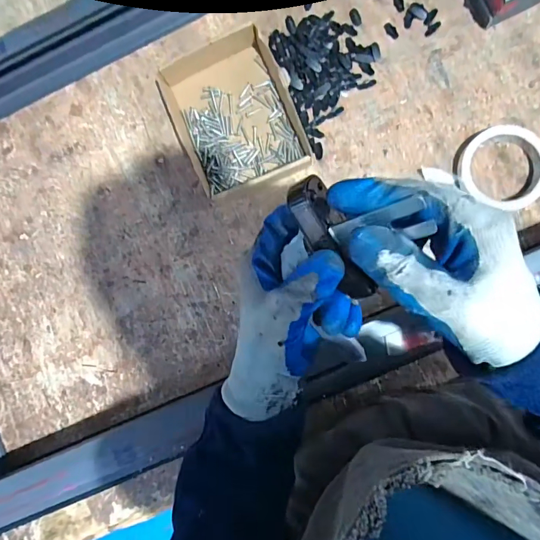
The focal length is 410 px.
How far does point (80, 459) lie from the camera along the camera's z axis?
0.46 metres

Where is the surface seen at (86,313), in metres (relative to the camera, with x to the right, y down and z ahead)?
(-0.239, 0.056, 0.537)

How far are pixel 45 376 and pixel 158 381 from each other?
153 mm

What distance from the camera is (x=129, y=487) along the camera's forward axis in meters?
0.52

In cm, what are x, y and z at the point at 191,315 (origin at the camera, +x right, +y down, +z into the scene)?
(-9.9, 5.8, 52.2)

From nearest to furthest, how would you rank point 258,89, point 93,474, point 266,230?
point 266,230
point 93,474
point 258,89

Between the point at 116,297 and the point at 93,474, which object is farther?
the point at 116,297

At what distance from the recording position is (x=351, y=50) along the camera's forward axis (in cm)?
50.1

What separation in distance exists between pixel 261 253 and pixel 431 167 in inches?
11.56

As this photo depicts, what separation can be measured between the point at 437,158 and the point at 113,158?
15.96 inches

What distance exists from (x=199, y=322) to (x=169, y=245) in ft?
0.34

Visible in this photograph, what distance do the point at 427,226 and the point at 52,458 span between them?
18.47 inches

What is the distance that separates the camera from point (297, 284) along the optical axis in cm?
25.6

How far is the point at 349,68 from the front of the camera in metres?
0.50

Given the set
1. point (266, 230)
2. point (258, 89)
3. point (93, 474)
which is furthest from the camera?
point (258, 89)

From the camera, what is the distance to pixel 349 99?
50.3 centimetres

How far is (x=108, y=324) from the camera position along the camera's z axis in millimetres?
533

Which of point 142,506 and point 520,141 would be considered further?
point 142,506

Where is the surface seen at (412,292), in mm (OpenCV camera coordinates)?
(77, 12, 223)

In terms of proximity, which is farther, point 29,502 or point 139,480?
point 139,480

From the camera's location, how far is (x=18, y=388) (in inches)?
21.39

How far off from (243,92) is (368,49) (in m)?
0.16

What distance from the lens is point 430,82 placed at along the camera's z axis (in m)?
0.49
